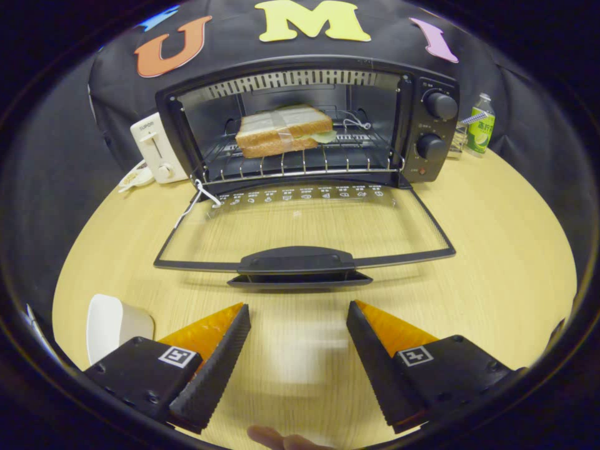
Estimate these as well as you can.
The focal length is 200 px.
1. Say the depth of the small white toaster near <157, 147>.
26.2 cm
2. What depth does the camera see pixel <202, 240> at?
22.1 cm
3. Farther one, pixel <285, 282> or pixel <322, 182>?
pixel <322, 182>
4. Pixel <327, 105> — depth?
32.1 cm
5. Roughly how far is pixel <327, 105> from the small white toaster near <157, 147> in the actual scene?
31.6 cm
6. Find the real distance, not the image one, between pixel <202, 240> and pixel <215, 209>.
5.8 cm
